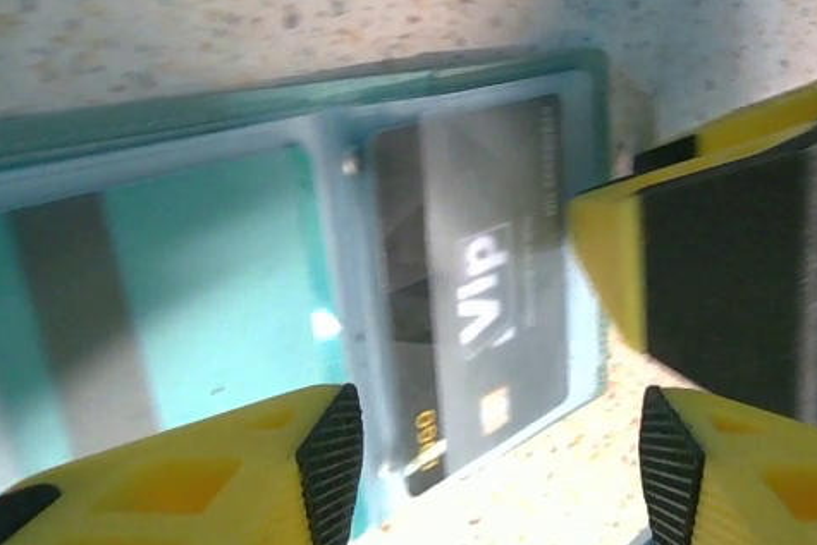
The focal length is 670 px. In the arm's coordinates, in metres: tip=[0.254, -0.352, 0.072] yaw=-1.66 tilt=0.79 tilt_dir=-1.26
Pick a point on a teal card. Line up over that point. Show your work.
Teal card: at (217, 279)
Going straight down, the gripper lands at: (327, 316)
Error right in the picture ≈ -0.020 m
Error up in the picture ≈ 0.012 m
Picture right, in the arm's axes = (cos(yaw), sin(yaw)) = (cos(-1.66), sin(-1.66)) = (-0.089, -0.996)
Picture up, in the arm's axes = (-sin(yaw), cos(yaw)) = (0.996, -0.089)
Move = error right · picture right + error up · picture up = -0.020 · (-0.089, -0.996) + 0.012 · (0.996, -0.089) = (0.014, 0.019) m
Target = tip + move = (0.254, -0.352) + (0.014, 0.019) = (0.268, -0.333) m
Distance to move = √(0.014² + 0.019²) = 0.024 m
Lined up before moving (within 0.02 m)? 0.024 ≥ 0.02, so no
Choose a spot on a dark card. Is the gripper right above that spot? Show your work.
Dark card: at (475, 279)
Going straight down, the gripper lands at: (327, 316)
Error right in the picture ≈ 0.037 m
Error up in the picture ≈ -0.002 m
Picture right, in the arm's axes = (cos(yaw), sin(yaw)) = (cos(-1.66), sin(-1.66)) = (-0.089, -0.996)
Picture up, in the arm's axes = (-sin(yaw), cos(yaw)) = (0.996, -0.089)
Move = error right · picture right + error up · picture up = 0.037 · (-0.089, -0.996) + (-0.002) · (0.996, -0.089) = (-0.005, -0.037) m
Target = tip + move = (0.254, -0.352) + (-0.005, -0.037) = (0.249, -0.389) m
Distance to move = √((-0.005)² + (-0.037)²) = 0.037 m
Lined up (within 0.02 m)? 0.037 ≥ 0.02, so no
